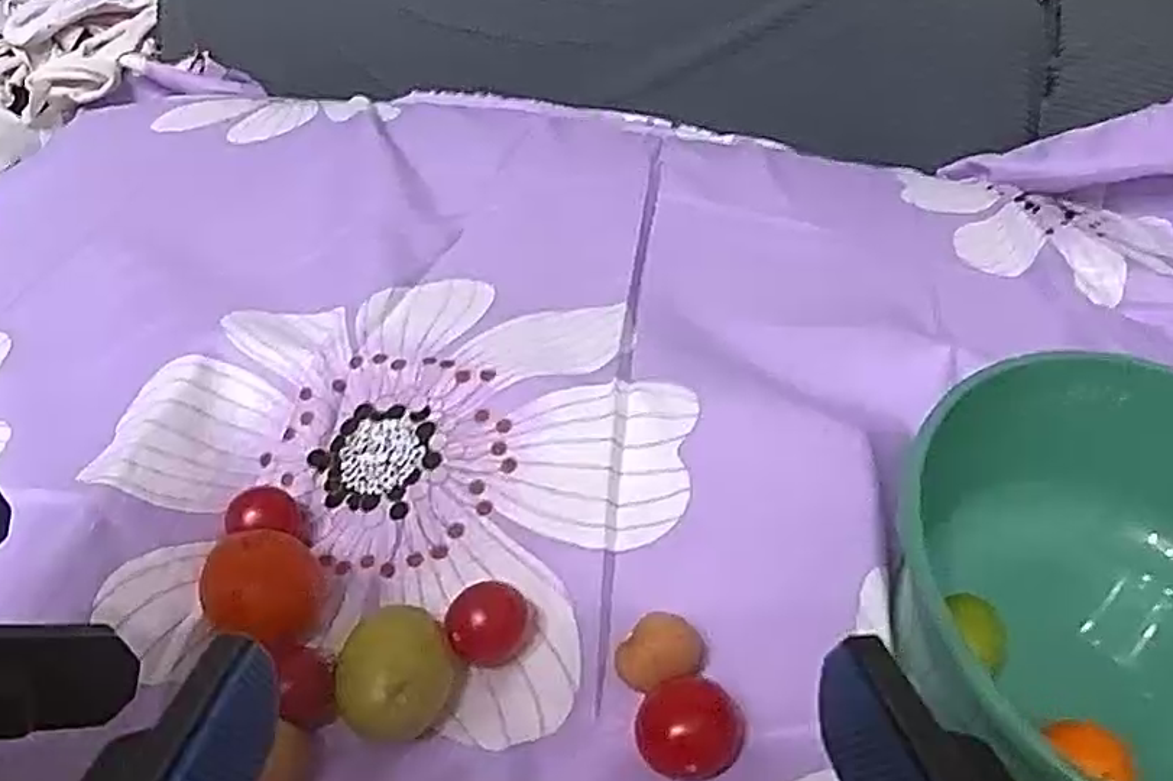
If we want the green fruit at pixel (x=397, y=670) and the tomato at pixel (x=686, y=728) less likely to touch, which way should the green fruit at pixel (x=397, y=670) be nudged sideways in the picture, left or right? left
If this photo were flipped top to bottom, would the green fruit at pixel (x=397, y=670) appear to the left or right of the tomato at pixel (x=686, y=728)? left
